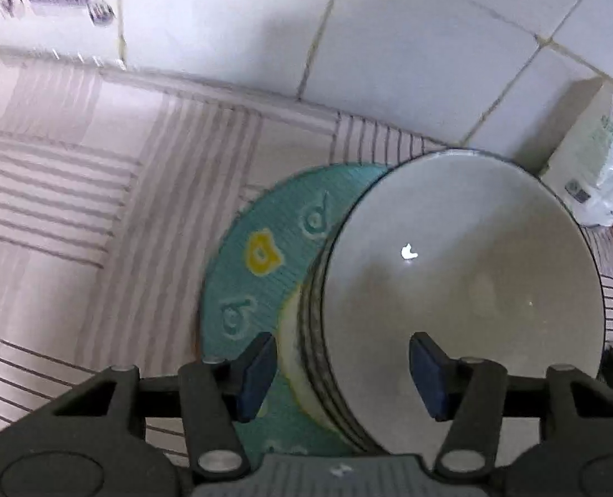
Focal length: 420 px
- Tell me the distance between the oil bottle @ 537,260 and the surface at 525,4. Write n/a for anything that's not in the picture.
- n/a
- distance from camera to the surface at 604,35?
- Around 212 mm.
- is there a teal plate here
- Yes.
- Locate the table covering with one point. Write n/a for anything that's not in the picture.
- 56,213
